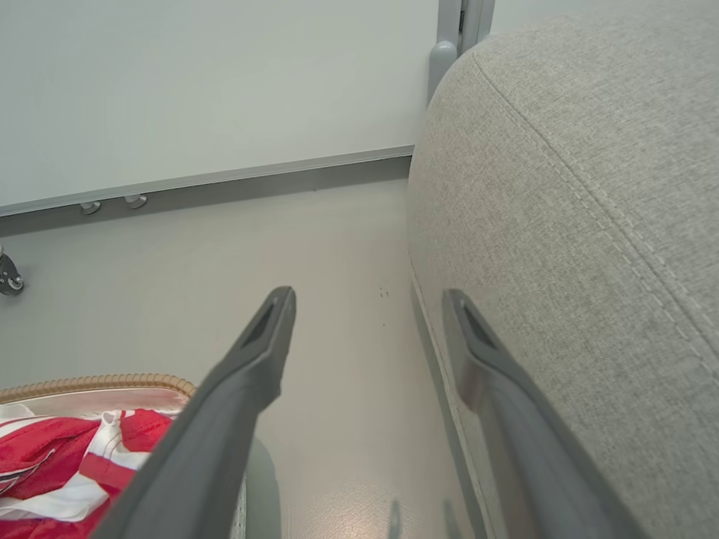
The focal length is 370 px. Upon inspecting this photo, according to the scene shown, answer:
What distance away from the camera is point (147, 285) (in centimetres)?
59.9

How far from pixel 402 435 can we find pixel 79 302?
0.559 meters

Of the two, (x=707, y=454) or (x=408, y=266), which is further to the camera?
(x=408, y=266)

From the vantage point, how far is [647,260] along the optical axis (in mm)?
140

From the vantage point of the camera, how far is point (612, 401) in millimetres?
134

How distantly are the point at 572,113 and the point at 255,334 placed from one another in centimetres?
20.0

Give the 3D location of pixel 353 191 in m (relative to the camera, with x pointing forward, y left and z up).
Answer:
(0.725, 0.011, 0.153)

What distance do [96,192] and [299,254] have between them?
1.276ft

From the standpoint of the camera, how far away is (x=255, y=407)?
0.081 meters

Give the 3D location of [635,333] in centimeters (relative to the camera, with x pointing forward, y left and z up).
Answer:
(13.3, -10.3, -2.4)

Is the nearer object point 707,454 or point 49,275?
point 707,454

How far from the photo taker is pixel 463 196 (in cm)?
24.7

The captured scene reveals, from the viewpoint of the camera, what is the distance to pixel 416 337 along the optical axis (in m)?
0.501

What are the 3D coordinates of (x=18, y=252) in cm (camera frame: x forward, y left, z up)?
(67.9, 65.7, 3.4)

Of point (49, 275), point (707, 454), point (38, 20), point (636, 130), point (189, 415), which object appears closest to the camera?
point (189, 415)

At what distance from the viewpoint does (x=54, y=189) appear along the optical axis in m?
0.636

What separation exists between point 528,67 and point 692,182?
0.439 ft

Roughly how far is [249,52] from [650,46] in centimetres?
48.7

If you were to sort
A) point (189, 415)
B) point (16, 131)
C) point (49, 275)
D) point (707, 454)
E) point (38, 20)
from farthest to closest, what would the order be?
point (49, 275)
point (16, 131)
point (38, 20)
point (707, 454)
point (189, 415)

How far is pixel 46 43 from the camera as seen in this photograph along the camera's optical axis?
483 mm

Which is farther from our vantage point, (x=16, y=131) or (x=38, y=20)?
(x=16, y=131)

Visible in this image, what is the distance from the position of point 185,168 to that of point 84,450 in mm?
480

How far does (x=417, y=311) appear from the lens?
53.0 cm
